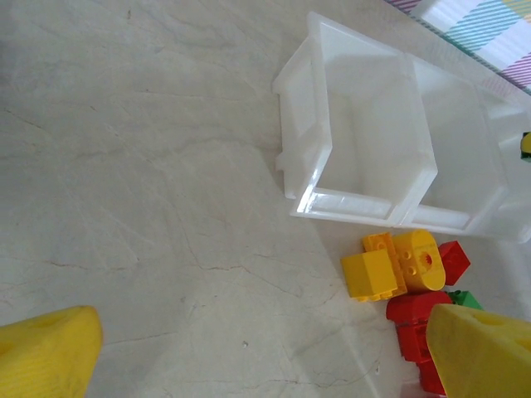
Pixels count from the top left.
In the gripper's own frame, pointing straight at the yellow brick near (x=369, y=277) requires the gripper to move down.
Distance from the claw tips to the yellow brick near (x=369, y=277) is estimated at 9 inches.
